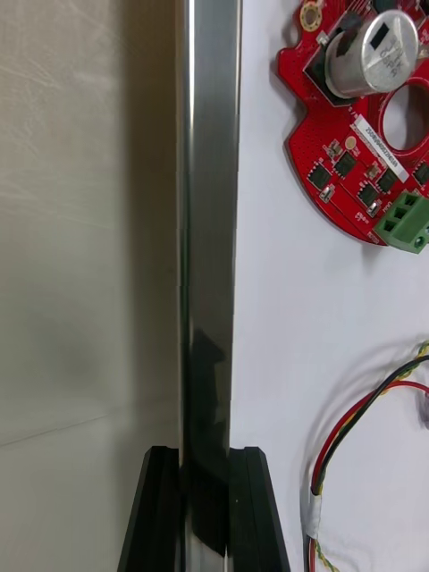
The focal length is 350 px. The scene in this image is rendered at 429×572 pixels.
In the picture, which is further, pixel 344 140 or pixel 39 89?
pixel 344 140

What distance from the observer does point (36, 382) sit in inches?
4.01

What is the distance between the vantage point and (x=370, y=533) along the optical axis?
7.38 inches

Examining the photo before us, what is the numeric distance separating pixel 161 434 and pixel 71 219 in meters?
0.078

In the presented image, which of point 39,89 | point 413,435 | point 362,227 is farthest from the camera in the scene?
point 413,435

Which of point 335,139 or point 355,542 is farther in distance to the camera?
point 355,542

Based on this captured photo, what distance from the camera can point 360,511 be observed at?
0.180 m

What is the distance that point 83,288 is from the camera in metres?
0.100

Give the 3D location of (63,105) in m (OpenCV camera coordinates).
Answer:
(-0.036, -0.045, 0.087)

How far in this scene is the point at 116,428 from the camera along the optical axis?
114mm

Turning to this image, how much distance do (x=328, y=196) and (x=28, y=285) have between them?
101 mm

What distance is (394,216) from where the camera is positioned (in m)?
0.132

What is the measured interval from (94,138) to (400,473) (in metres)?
0.210

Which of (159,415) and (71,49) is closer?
(71,49)

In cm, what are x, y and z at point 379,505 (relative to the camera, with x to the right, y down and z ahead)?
(9.1, 11.6, 18.4)

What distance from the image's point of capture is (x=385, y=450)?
0.569ft

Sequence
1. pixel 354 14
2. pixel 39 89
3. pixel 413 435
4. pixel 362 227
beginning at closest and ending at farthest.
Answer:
pixel 39 89, pixel 354 14, pixel 362 227, pixel 413 435

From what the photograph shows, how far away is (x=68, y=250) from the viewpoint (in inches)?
3.78

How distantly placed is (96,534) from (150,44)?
0.155 meters

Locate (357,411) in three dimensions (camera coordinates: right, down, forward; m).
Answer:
(0.069, 0.057, 0.160)

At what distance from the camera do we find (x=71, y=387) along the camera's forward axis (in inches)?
4.17

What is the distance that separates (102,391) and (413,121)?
14.5 cm

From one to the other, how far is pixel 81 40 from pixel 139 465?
129 millimetres
